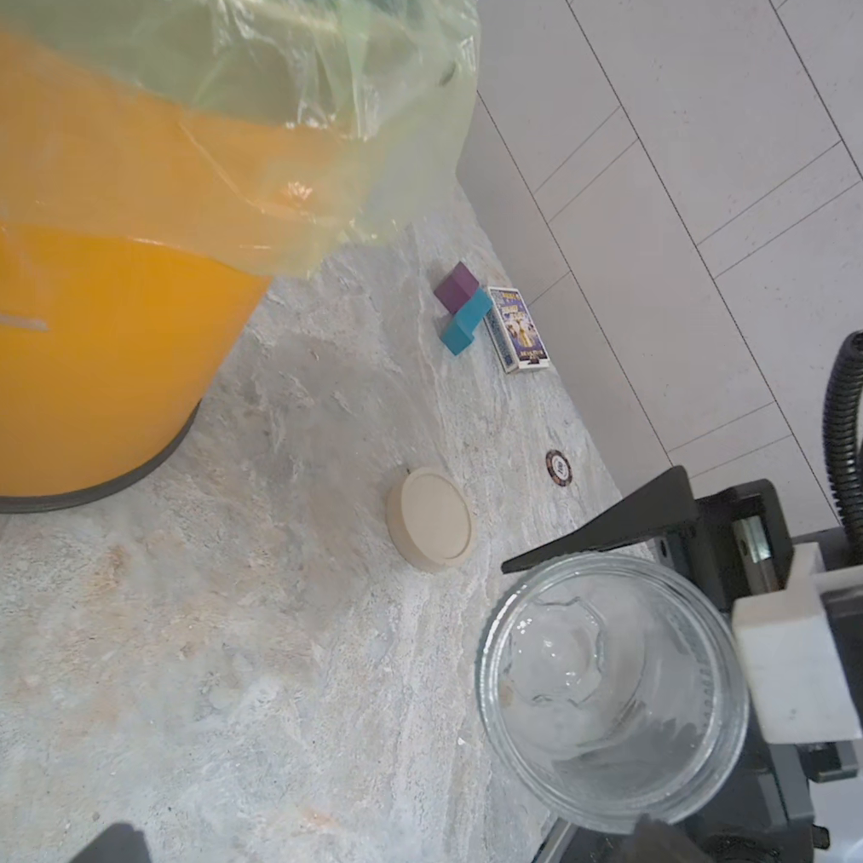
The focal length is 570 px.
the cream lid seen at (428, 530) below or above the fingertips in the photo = above
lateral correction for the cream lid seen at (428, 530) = right
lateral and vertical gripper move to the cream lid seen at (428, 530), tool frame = right: 27 millimeters; down: 127 millimeters
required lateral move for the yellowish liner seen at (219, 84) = left
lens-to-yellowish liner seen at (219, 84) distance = 126 millimeters
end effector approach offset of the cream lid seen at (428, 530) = 335 millimeters
